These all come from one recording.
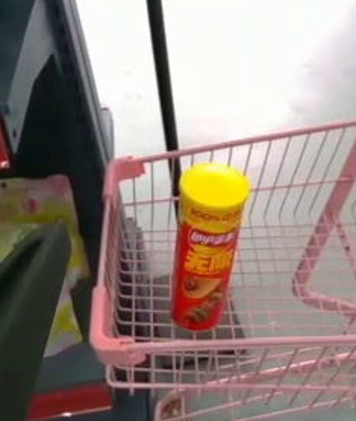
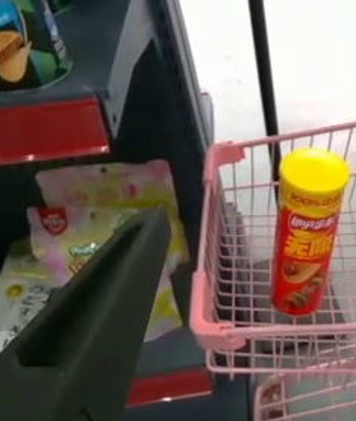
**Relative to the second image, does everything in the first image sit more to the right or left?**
left

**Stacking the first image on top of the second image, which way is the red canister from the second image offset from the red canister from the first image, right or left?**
right

